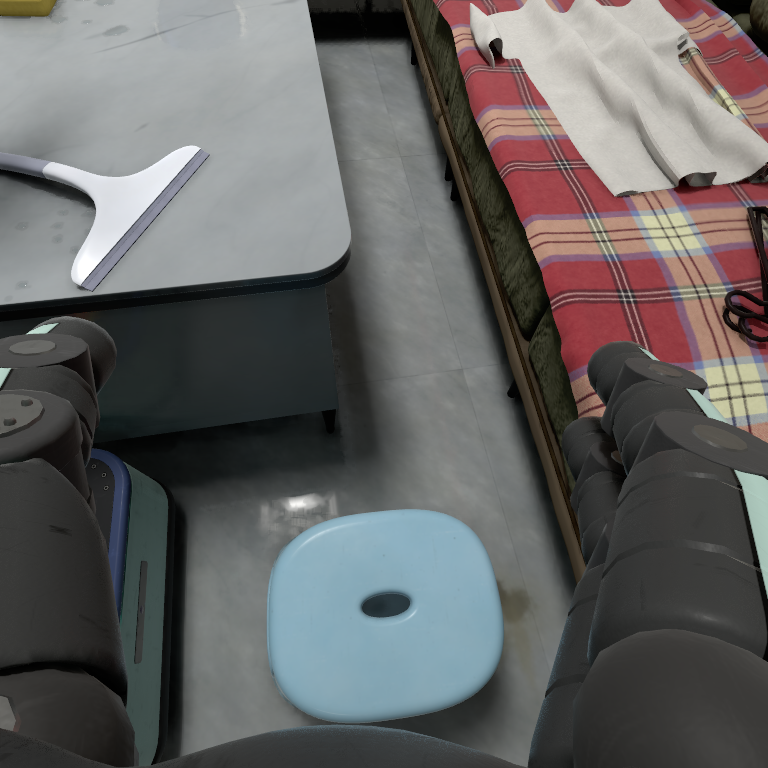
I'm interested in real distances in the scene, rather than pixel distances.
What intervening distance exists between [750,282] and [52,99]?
106.8 cm

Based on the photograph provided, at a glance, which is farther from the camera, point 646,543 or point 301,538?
point 301,538

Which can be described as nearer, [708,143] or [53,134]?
[53,134]

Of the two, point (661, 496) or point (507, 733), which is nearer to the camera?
point (661, 496)

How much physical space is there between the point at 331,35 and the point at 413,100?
1.690 feet

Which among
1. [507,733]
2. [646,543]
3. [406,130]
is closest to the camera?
[646,543]

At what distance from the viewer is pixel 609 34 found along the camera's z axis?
0.92 metres

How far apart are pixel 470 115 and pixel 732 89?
53.2 centimetres

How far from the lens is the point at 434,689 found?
54.3 centimetres

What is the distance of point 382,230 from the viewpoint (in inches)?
50.58

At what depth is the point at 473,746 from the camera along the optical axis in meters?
0.75

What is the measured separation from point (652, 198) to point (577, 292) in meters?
0.27

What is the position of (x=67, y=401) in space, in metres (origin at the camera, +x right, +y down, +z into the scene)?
(-0.066, 0.004, 0.092)

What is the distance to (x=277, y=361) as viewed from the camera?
2.298 ft

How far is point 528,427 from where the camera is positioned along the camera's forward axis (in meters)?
1.02

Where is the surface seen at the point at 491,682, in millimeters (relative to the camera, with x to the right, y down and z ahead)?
(194, 539, 794)

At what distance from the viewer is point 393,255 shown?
1243 mm

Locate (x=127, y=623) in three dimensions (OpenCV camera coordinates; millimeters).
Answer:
(-363, 339, 622)

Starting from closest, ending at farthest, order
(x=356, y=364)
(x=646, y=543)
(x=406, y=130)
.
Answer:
(x=646, y=543), (x=356, y=364), (x=406, y=130)

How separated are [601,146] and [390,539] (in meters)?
0.77

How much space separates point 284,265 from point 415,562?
0.43m

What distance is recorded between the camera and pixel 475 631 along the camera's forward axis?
574mm

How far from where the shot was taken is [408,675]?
1.800 ft
